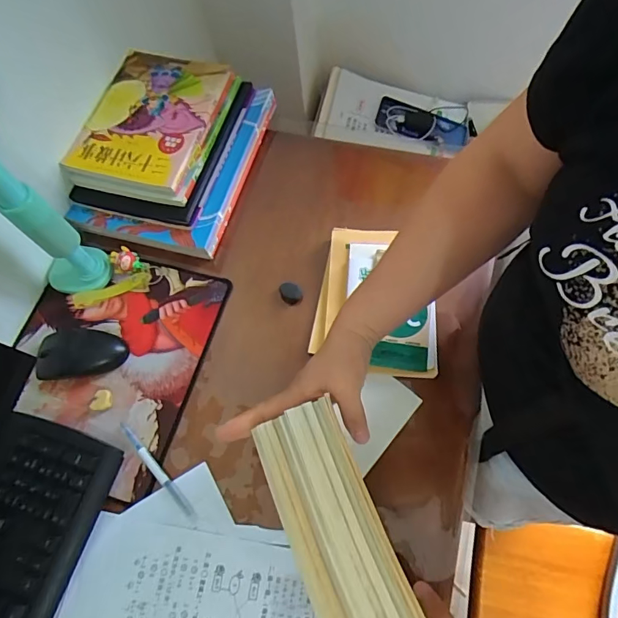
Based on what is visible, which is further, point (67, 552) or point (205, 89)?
point (205, 89)

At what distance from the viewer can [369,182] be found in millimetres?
614

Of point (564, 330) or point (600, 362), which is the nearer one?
point (600, 362)

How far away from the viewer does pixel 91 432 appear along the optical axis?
0.506 meters

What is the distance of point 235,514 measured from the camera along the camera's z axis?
470mm

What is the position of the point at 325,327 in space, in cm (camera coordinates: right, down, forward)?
(2.0, 2.2, 53.6)

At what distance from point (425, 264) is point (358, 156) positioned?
324 millimetres

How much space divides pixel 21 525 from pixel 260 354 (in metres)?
0.304

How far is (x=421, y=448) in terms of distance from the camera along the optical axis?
1.593ft

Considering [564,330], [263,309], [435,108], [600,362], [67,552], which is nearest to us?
[600,362]

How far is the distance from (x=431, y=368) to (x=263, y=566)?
0.274 meters

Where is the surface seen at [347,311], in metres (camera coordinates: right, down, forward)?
(0.035, 0.002, 0.404)

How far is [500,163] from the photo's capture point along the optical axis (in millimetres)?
322

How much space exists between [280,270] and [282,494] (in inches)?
12.50

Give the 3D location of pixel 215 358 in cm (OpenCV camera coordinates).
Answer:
(-11.6, 6.2, 54.2)

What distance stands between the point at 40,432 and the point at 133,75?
484mm

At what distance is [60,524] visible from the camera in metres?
0.449

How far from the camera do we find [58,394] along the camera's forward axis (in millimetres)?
530

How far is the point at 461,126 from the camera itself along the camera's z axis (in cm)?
97.9

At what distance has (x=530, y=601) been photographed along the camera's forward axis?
687 mm

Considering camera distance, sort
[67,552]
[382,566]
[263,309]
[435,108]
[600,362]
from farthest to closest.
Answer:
[435,108], [263,309], [67,552], [382,566], [600,362]

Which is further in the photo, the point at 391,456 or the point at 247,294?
the point at 247,294
